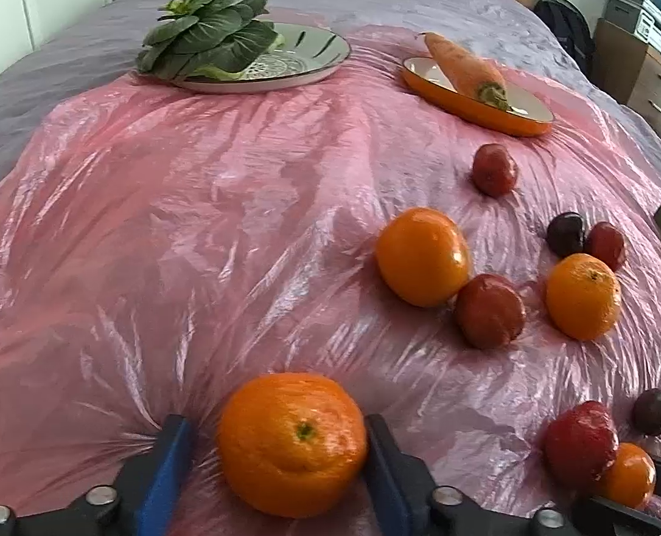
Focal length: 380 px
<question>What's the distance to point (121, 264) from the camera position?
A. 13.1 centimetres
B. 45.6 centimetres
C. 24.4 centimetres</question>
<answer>A. 13.1 centimetres</answer>
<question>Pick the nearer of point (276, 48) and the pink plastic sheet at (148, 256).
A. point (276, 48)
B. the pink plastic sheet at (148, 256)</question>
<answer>B. the pink plastic sheet at (148, 256)</answer>
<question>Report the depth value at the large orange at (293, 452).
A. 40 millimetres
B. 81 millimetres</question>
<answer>B. 81 millimetres</answer>
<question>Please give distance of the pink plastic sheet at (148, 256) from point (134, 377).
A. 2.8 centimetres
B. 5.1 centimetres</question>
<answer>B. 5.1 centimetres</answer>
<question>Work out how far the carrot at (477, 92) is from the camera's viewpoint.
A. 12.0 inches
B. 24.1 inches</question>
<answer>A. 12.0 inches</answer>
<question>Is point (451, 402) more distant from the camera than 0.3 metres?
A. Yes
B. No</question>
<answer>B. No</answer>
